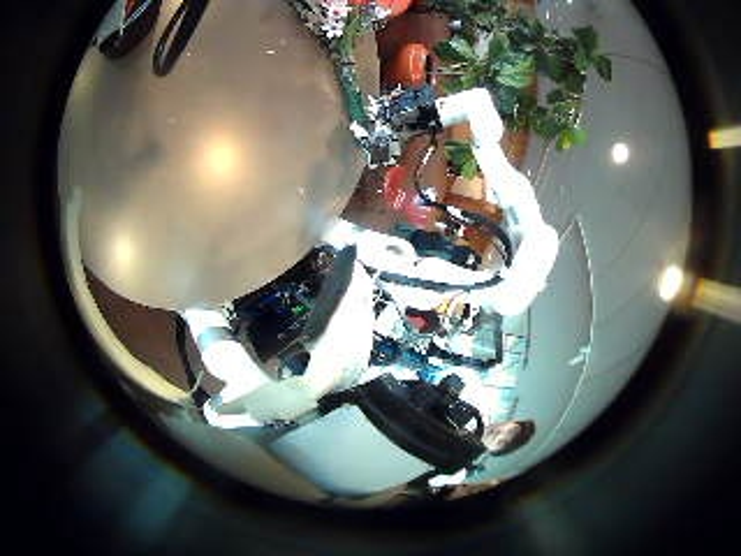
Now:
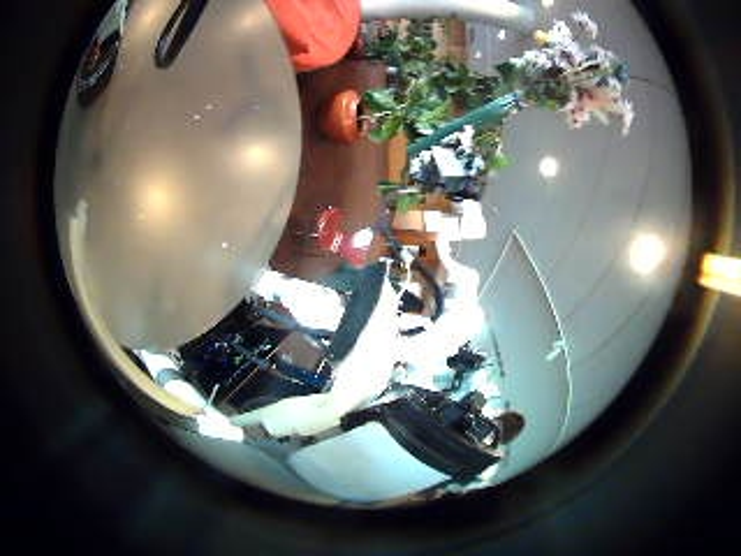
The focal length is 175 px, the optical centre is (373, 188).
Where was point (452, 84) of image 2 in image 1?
[528, 42]
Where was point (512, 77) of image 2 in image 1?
[592, 44]
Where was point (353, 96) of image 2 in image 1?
[420, 50]
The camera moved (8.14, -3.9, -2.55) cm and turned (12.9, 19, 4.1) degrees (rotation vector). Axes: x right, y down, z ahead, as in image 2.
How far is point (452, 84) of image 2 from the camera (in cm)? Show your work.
Match in image 1: (528, 42)
Lens distortion: too large to triangulate
Estimated depth ≈ 159.5 cm
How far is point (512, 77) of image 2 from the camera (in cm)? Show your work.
Match in image 1: (592, 44)
Lens distortion: too large to triangulate
Estimated depth ≈ 101.3 cm
